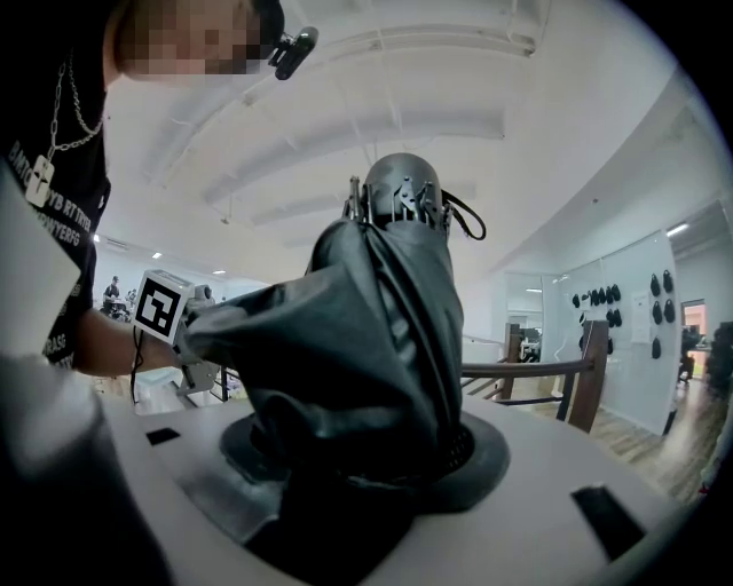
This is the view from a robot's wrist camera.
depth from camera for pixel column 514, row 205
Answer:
around 1.45m
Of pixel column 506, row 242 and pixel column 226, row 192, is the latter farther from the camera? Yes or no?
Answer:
yes
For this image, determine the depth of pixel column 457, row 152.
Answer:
around 1.82m
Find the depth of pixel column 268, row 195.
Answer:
around 2.92m
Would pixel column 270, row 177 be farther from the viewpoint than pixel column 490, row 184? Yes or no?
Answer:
yes
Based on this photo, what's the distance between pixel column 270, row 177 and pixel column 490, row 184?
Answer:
around 3.54m
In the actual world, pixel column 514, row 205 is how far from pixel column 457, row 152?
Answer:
around 1.12m
